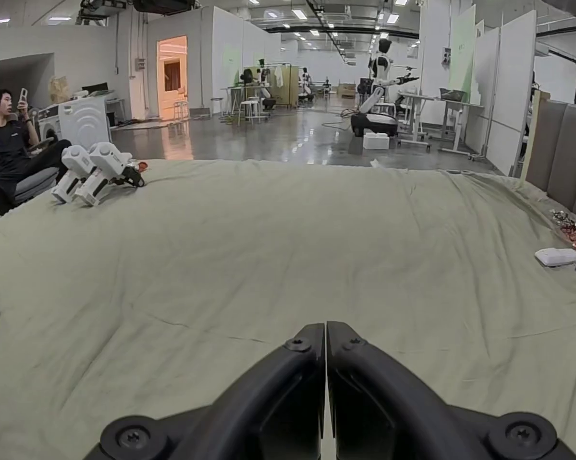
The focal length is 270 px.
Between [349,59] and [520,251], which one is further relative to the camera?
[349,59]

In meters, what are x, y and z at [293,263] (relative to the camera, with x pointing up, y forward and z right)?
(-0.058, 0.474, 0.009)

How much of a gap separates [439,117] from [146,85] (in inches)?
286.05

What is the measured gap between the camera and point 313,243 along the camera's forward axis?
0.527 m

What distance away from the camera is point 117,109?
596.2 cm

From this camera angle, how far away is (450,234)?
0.520 meters

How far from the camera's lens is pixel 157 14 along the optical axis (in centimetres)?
534.1

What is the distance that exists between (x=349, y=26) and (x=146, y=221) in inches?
297.08

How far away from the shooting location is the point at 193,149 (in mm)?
3660

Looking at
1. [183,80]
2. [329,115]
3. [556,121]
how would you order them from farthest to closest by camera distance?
[183,80] → [329,115] → [556,121]

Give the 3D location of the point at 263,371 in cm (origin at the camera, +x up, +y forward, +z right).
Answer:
(-4.1, 7.3, -0.8)

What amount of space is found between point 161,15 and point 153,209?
7990 millimetres

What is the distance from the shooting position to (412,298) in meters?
0.377

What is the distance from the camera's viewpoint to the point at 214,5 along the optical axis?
556.8cm

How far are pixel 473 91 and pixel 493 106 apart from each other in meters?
0.453

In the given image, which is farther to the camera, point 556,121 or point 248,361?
point 556,121

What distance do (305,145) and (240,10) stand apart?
560.9cm

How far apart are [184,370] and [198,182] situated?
2.162 feet

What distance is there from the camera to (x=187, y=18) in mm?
5336

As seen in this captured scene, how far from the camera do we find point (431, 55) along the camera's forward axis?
13.656 ft

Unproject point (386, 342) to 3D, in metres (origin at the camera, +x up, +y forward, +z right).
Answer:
(-0.146, 0.316, 0.121)

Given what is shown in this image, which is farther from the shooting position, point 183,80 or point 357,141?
point 183,80

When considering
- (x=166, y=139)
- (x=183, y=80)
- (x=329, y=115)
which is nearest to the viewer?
(x=166, y=139)
